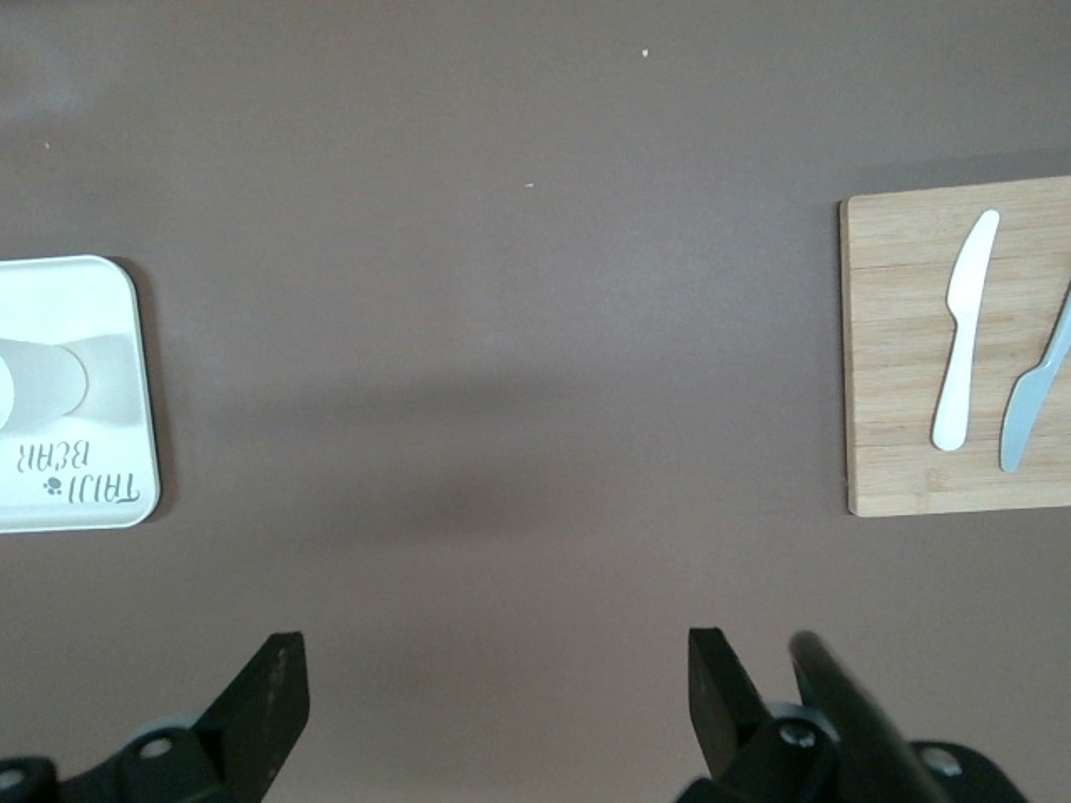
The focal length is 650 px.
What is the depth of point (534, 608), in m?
0.523
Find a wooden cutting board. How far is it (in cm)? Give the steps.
Location: (901, 238)
Opposite edges: (955, 187), (964, 510)
Apparent size = √((964 - 955)² + (510 - 187)²) = 323 px
Actual size ≈ 23.6 cm
Distance from the camera = focal length × actual size / apparent size = 650 × 23.6 / 323 = 47.5 cm
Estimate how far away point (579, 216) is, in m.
0.488
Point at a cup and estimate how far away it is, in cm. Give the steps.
Location: (42, 377)
Opposite edges: (43, 345), (43, 422)
Apparent size = 422 - 345 = 77 px
Actual size ≈ 5.9 cm
Distance from the camera = focal length × actual size / apparent size = 650 × 5.9 / 77 = 49.8 cm
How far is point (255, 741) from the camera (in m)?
0.122
